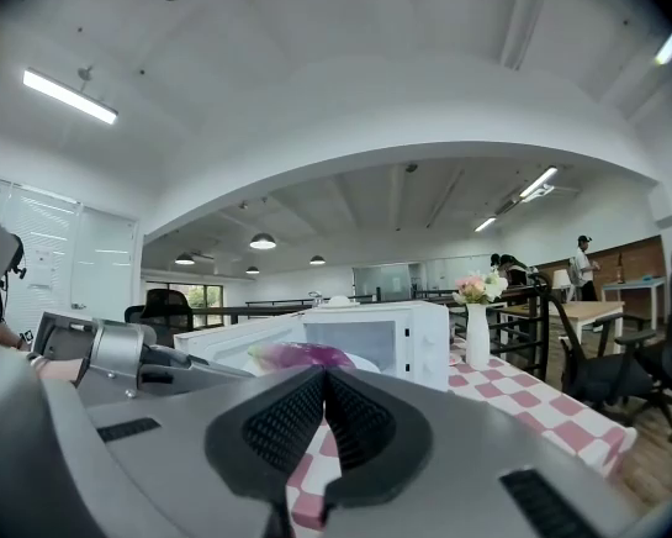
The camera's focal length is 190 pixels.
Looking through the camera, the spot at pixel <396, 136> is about 132.1 centimeters away.
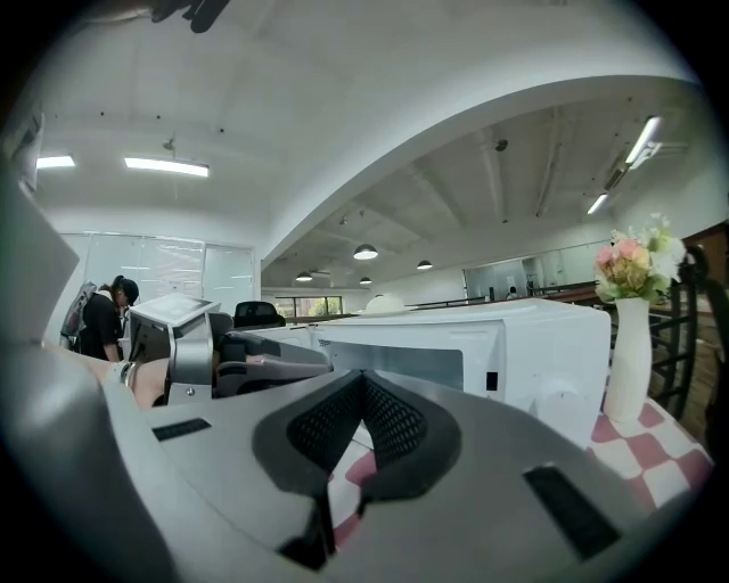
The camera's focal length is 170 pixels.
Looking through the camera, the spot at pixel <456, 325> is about 17.8 centimeters away.
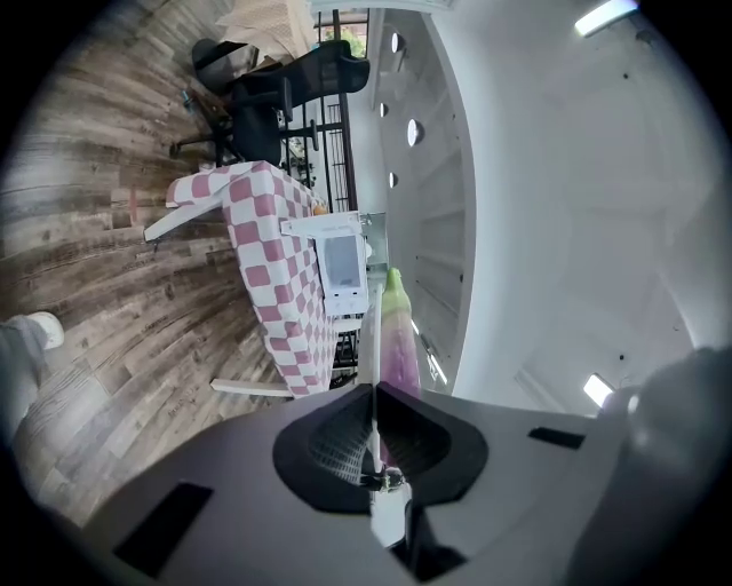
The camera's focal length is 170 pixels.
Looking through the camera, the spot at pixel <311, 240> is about 84.6 centimeters away.
